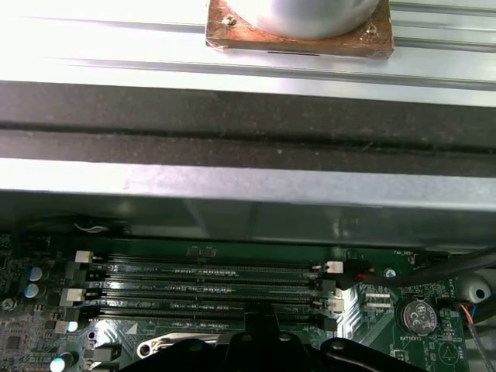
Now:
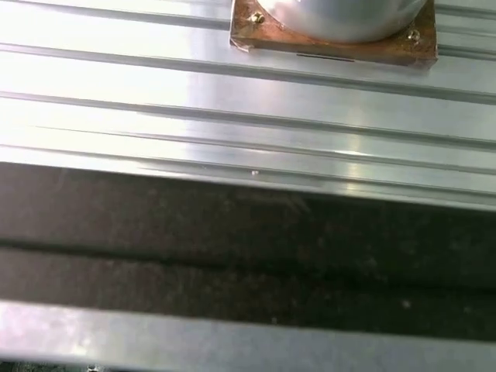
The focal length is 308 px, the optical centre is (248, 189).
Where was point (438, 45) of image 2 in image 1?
[394, 37]
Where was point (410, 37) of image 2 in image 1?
[368, 31]
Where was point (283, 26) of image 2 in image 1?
[253, 27]
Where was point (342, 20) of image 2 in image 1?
[304, 18]
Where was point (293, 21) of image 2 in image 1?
[262, 22]
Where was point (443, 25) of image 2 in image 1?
[399, 20]
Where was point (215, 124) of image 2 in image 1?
hidden
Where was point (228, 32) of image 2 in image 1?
[204, 34]
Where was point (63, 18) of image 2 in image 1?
[53, 30]
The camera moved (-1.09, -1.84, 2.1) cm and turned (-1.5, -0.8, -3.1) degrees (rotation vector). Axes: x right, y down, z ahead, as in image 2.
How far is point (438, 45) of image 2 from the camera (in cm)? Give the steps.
Match in image 1: (394, 37)
Lens distortion: small
With the camera's turn undone = (394, 37) rotated by (1.5, 0.8, 3.1) degrees = (410, 34)
Disparity in x = 410 - 438 = -28 px
Pixels from centre = 410 - 248 = 162 px
Depth = (focal length * move right - pixels from centre * move ahead) / disparity = (308 * (-1.09) - 162 * 2.1) / (-28) = (-335.72 - 340.2) / (-28) = -675.92 / (-28) = 24.1 cm
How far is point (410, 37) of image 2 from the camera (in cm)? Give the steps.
Match in image 1: (368, 31)
Lens distortion: small
With the camera's turn undone = (368, 31) rotated by (1.5, 0.8, 3.1) degrees = (383, 27)
Disparity in x = 383 - 410 = -27 px
Pixels from centre = 383 - 248 = 135 px
Depth = (focal length * move right - pixels from centre * move ahead) / disparity = (308 * (-1.09) - 135 * 2.1) / (-27) = (-335.72 - 283.5) / (-27) = -619.22 / (-27) = 22.9 cm
